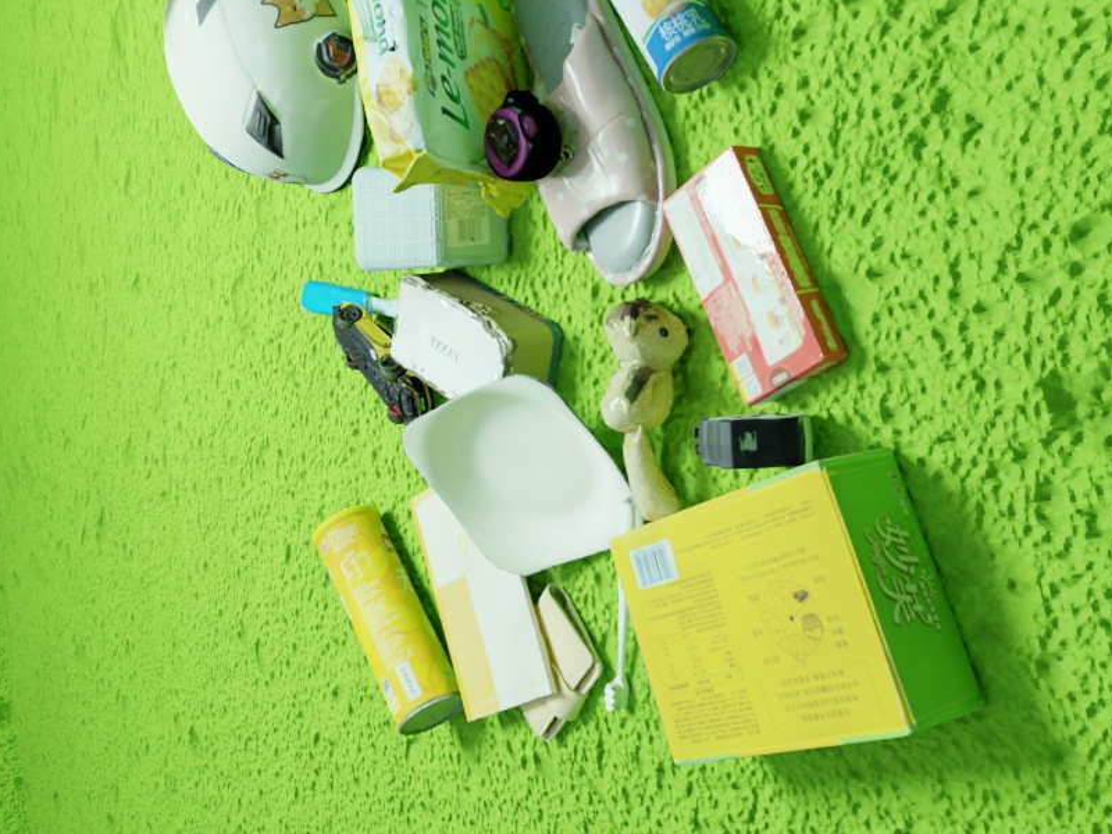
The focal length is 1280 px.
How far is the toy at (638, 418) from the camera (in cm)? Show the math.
Edges: (648, 299), (641, 519)
Real span across the view ~ 15.4 cm
Span in pixels = sqrt((648 - 641)**2 + (519 - 299)**2) = 220 px
Distance from the camera = focal length * real span / span in pixels = 1280 * 15.4 / 220 = 89.6 cm
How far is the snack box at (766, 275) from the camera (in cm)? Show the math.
Edges: (705, 165), (801, 382)
Real span across the view ~ 15.2 cm
Span in pixels = sqrt((801 - 705)**2 + (382 - 165)**2) = 237 px
Distance from the camera = focal length * real span / span in pixels = 1280 * 15.2 / 237 = 82.1 cm
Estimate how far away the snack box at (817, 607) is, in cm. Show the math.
Edges: (647, 670), (938, 571)
Real span across the view ~ 19.2 cm
Span in pixels = sqrt((938 - 647)**2 + (670 - 571)**2) = 307 px
Distance from the camera = focal length * real span / span in pixels = 1280 * 19.2 / 307 = 80.1 cm
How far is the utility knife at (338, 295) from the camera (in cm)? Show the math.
Edges: (300, 293), (397, 313)
Real span across the view ~ 9.7 cm
Span in pixels = sqrt((397 - 300)**2 + (313 - 293)**2) = 99 px
Distance from the camera = focal length * real span / span in pixels = 1280 * 9.7 / 99 = 125.4 cm
